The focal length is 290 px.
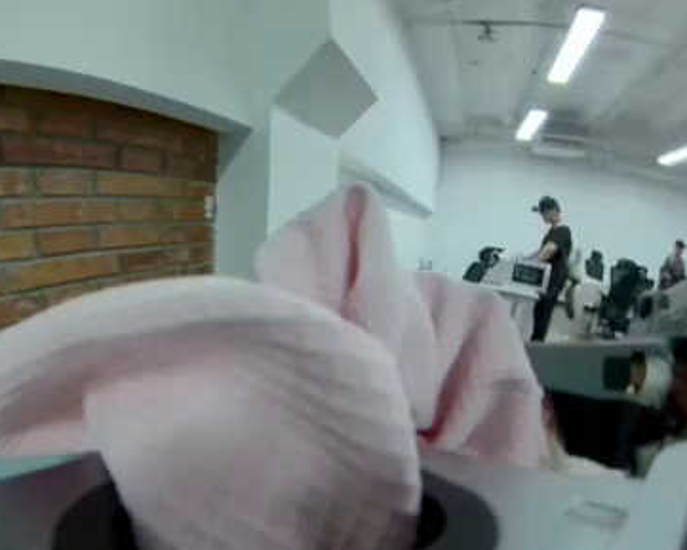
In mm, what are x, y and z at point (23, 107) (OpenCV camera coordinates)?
(-524, -314, 262)

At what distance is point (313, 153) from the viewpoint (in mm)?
860

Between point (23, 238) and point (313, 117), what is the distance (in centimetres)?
79.7

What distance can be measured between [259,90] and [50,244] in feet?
1.992

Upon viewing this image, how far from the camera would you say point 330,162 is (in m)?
0.977

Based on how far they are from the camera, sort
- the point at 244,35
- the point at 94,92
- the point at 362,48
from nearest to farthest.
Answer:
the point at 94,92 → the point at 244,35 → the point at 362,48

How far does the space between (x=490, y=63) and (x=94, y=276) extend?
4150mm

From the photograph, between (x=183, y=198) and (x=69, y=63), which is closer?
(x=69, y=63)

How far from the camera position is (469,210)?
492.2 centimetres

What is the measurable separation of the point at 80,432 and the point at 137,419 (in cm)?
1.9

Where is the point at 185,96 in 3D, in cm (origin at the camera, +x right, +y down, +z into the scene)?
(-29.4, -36.9, 46.7)

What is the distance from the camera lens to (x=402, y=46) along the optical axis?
7.322 ft

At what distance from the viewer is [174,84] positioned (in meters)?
0.436

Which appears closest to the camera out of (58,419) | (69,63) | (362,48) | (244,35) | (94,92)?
(58,419)

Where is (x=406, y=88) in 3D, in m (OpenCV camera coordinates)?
(0.614, -1.622, 2.364)

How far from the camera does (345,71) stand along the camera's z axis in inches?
27.59

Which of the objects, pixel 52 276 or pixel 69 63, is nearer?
pixel 69 63

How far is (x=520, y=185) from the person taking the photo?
14.908 feet

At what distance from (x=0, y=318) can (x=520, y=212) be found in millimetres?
5662

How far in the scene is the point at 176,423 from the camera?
54 millimetres

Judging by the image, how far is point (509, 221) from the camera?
4.675m

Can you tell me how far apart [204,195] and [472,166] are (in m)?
5.139

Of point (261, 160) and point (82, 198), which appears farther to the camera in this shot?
point (261, 160)
